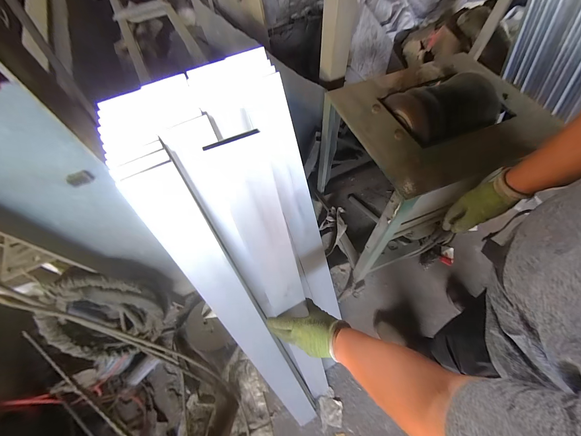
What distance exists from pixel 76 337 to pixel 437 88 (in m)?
1.336

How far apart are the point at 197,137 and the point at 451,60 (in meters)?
0.954

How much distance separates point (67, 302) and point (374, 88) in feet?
3.703

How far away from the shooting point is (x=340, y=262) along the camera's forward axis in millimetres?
1186

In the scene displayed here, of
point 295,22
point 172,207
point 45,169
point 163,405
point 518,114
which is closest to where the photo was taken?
point 172,207

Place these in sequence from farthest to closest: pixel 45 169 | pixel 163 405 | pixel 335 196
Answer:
pixel 335 196 > pixel 163 405 > pixel 45 169

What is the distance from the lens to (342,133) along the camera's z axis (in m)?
1.652

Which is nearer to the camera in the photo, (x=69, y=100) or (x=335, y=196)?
(x=69, y=100)

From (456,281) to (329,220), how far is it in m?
0.685

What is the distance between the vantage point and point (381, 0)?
1.603m

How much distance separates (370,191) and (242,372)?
1.143 meters

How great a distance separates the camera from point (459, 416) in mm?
254

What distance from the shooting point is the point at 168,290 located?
3.524 ft

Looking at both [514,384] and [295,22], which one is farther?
[295,22]

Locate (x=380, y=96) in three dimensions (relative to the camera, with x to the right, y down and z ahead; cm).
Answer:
(31.1, -42.0, 84.8)

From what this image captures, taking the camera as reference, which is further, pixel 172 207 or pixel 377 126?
pixel 377 126

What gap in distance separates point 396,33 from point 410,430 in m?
2.012

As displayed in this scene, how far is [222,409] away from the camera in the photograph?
976 mm

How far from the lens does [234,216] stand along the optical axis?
41.6 centimetres

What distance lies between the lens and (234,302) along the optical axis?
54.4cm

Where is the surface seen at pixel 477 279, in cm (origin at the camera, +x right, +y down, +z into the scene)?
(90.6, 29.9, 118.8)

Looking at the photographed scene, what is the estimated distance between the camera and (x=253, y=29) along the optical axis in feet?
5.477

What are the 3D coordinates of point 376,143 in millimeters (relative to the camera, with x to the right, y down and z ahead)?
(257, -221, 729)
